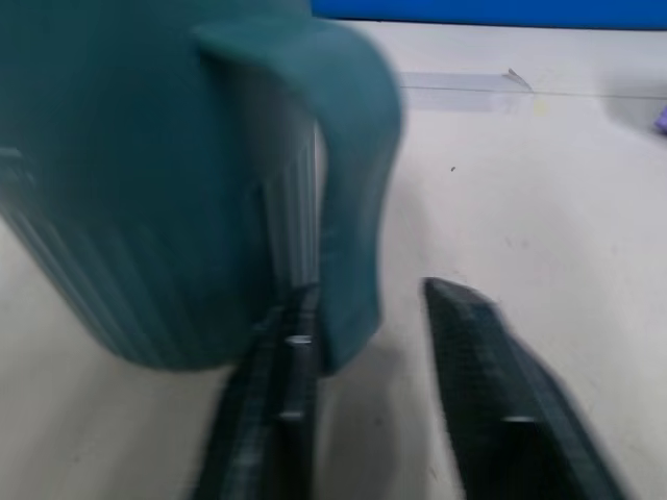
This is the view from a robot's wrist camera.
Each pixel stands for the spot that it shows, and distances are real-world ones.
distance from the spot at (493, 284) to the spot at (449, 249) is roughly 2 cm
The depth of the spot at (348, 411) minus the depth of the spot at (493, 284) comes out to -3 cm.
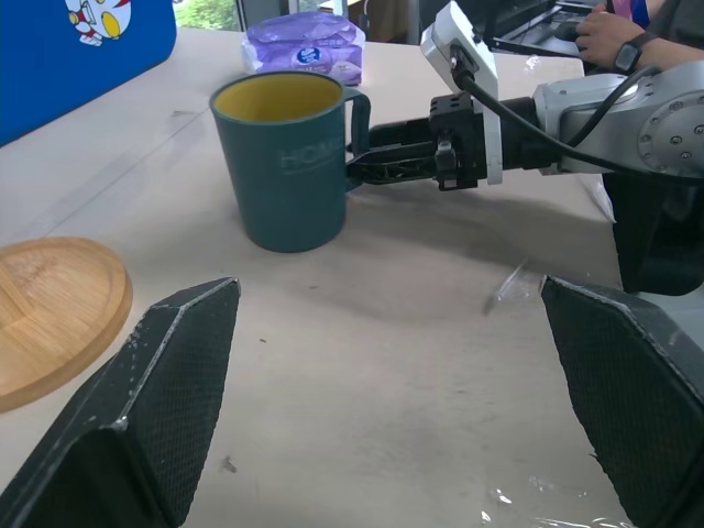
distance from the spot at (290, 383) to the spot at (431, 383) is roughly 7 cm
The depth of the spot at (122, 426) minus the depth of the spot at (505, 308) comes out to -19 cm.
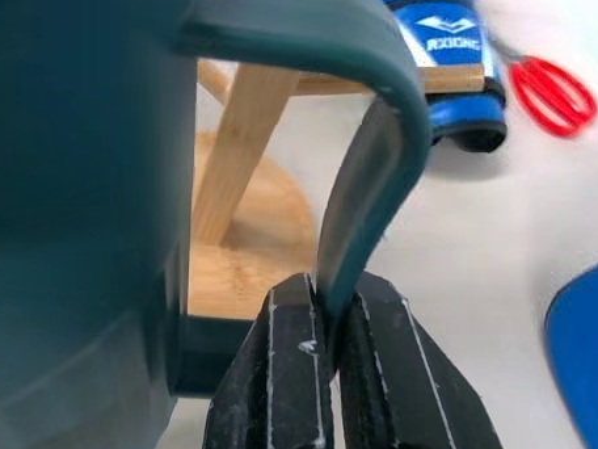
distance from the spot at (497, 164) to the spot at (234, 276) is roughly 21 cm
